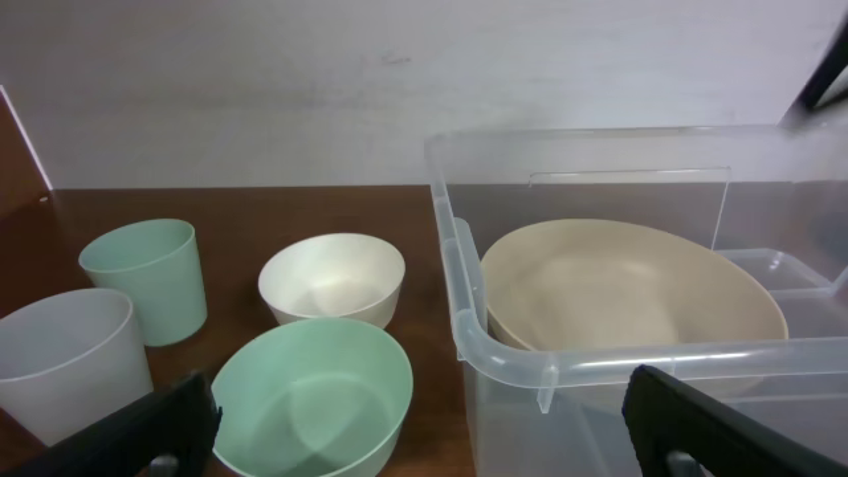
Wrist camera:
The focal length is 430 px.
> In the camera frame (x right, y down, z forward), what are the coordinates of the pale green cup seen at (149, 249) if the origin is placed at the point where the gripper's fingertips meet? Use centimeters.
(-22.9, -2.5, 25.9)
